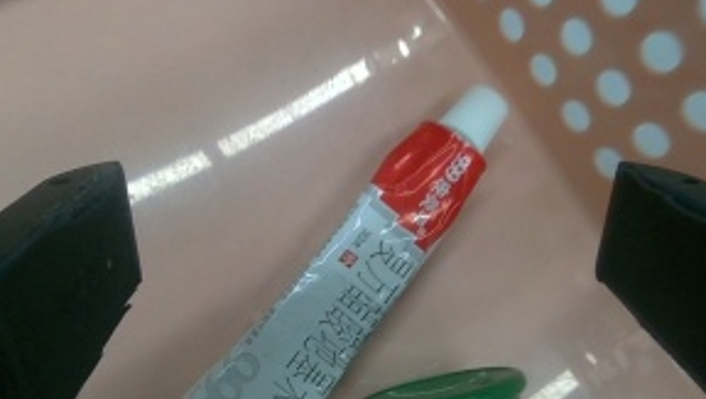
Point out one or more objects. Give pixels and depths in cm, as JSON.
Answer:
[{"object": "green lid", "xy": [442, 397], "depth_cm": 10.6}]

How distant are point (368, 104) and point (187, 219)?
0.201ft

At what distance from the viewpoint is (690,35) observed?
107mm

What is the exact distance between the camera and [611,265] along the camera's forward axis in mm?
93

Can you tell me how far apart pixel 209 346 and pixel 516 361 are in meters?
0.082

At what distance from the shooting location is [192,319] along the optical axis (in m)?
0.136

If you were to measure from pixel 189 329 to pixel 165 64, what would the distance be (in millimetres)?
75

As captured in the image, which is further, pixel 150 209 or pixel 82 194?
pixel 150 209

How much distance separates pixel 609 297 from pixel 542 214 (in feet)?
0.099

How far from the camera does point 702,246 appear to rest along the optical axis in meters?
0.074

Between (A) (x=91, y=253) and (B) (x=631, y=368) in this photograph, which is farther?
(B) (x=631, y=368)

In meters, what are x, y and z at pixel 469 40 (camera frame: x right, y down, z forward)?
(0.035, -0.048, 0.164)

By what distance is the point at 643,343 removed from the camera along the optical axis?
0.151m

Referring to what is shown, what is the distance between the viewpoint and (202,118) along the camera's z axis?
14.9cm

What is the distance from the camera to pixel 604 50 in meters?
0.125

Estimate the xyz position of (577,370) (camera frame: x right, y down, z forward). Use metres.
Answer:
(0.062, 0.048, 0.146)

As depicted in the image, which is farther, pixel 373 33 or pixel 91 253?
pixel 373 33

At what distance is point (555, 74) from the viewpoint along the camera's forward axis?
0.464 ft
